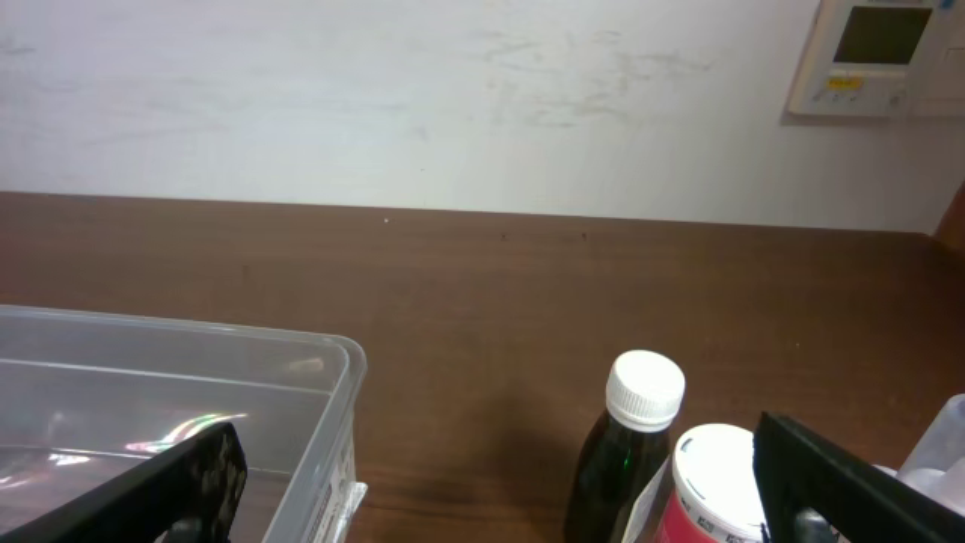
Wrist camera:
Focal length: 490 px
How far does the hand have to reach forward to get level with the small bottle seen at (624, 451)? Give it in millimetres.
Around 84 millimetres to go.

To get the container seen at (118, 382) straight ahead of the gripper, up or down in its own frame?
The gripper should go down.

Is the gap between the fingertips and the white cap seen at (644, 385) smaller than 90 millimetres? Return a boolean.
False

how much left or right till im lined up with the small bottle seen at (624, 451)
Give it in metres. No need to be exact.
Roughly 0.06 metres right.

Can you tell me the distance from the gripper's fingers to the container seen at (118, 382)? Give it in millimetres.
roughly 242 millimetres

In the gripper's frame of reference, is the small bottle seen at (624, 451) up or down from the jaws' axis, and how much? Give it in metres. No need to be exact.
Go 0.08 metres down.

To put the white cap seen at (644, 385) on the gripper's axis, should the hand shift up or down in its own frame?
Move down.

